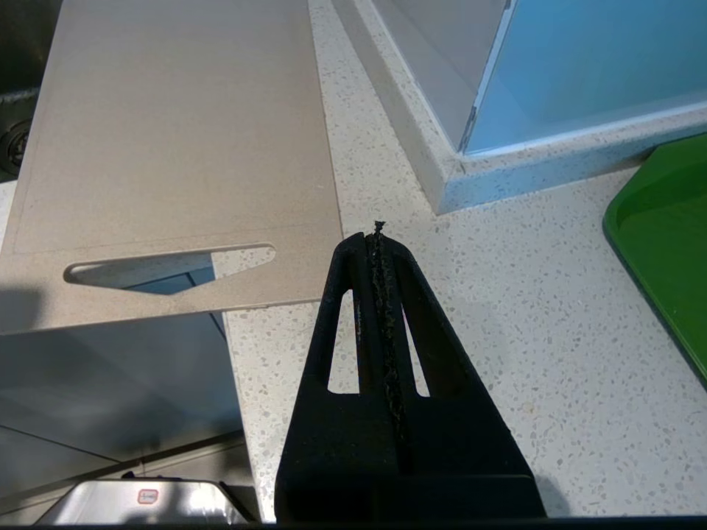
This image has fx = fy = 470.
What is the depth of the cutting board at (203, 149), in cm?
39.8
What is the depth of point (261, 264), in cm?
35.4
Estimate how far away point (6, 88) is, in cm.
73.9
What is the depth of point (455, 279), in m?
0.349
